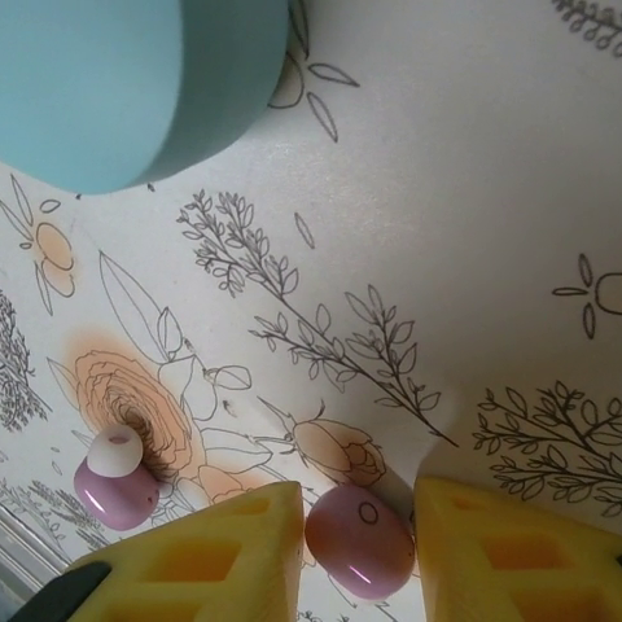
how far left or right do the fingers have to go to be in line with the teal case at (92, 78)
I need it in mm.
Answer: 27 mm left, approximately.
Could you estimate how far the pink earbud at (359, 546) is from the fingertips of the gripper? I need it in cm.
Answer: 0.7 cm away.
